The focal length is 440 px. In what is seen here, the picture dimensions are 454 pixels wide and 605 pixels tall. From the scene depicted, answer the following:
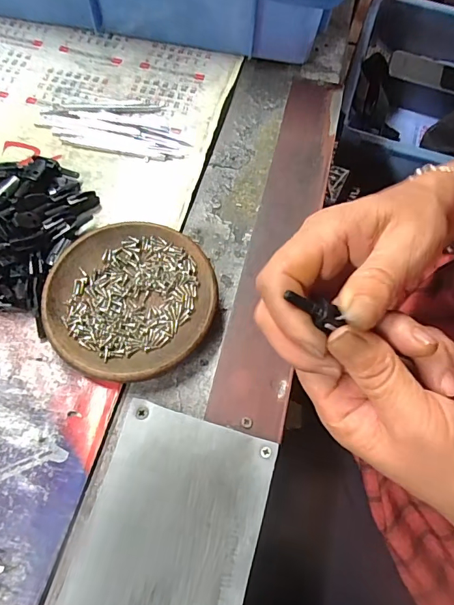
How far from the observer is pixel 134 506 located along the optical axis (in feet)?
0.820

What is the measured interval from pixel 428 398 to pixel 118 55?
1.319ft

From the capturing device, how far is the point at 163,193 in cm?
34.9

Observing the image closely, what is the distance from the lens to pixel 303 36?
378 millimetres

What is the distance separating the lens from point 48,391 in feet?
0.921

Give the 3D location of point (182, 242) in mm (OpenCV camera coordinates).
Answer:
(-33, -43, 315)

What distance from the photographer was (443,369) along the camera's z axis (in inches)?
8.20

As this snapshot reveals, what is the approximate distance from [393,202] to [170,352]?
0.522ft

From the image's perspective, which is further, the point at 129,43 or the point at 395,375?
the point at 129,43

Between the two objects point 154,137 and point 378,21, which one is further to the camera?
point 378,21

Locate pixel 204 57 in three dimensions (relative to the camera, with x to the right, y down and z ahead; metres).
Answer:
(-0.022, -0.234, 0.413)

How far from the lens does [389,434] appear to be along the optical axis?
0.200 m

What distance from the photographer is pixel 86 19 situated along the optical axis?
1.325 ft

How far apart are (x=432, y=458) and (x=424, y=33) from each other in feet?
2.216

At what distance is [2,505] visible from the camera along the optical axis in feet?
0.832

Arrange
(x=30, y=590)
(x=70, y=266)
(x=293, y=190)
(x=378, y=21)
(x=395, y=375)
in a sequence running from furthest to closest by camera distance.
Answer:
1. (x=378, y=21)
2. (x=293, y=190)
3. (x=70, y=266)
4. (x=30, y=590)
5. (x=395, y=375)

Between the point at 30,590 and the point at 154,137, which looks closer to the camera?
the point at 30,590

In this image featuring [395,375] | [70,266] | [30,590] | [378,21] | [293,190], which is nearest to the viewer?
[395,375]

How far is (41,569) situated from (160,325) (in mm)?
154

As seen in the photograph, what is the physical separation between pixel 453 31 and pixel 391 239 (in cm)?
60.9

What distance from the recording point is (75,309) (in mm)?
296

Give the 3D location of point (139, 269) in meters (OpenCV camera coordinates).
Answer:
(-0.064, -0.024, 0.314)

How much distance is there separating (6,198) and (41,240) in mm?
44
